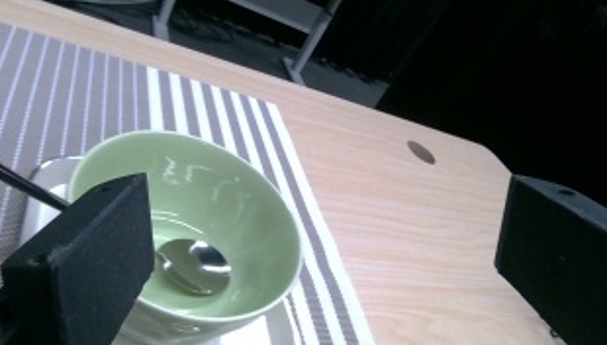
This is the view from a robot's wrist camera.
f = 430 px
Operator: Of pixel (81, 169) and pixel (149, 173), which has the smaller depth? Tell me briefly.
Robot: Pixel (81, 169) sits closer.
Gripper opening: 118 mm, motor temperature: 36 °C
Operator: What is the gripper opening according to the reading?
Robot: 118 mm
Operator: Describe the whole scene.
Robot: A light green bowl with a shiny metal spoon inside sits near a grey and white striped placemat on a pale wooden table. Two black gripper fingers come in from the left and right edges. The background is dark, with some light-coloured metal legs standing on the floor beyond the table.
Operator: The bowl at (206, 187) and pixel (108, 320): which one is nearer to the camera? Tell me briefly.
Robot: pixel (108, 320)
Operator: Is pixel (382, 8) less than 6000 millimeters out from the lens? (Y/N)
Robot: Y
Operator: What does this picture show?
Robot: A robot gripper's view of a green bowl with a metal spoon in it, on a striped mat on a light wooden table.
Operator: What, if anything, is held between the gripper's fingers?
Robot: Nothing; the gripper is open.
